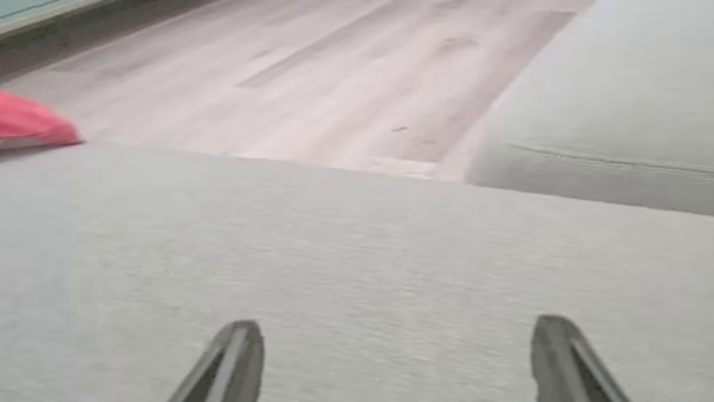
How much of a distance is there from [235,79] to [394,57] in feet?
1.50

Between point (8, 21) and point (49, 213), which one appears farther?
point (8, 21)

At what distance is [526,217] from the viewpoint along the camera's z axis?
38.1 centimetres

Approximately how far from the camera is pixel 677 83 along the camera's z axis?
1.926ft

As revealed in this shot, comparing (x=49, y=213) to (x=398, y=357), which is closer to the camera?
(x=398, y=357)

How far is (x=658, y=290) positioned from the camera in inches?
11.58

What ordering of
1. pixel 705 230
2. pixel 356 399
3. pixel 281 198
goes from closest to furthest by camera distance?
pixel 356 399
pixel 705 230
pixel 281 198

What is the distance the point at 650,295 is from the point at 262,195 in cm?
24.5

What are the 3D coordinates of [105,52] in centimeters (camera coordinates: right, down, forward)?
(-84.9, -49.5, 238.1)

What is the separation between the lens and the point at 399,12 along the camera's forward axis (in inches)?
97.57

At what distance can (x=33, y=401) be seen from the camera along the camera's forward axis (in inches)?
10.74

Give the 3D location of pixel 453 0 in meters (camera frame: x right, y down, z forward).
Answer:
(0.360, -0.741, 2.601)

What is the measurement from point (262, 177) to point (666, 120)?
32.9cm

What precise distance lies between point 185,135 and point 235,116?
0.471ft

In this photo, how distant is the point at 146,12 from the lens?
2904mm

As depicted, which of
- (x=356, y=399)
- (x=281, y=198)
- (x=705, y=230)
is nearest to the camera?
(x=356, y=399)

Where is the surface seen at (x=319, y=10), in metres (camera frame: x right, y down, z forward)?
(-0.138, -0.707, 2.632)

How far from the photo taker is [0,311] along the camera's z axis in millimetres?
335

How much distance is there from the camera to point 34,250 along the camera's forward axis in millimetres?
392

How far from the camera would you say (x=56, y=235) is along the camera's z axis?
1.331 ft

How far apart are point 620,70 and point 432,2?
2.05 metres

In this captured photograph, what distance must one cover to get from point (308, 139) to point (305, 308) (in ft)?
4.04
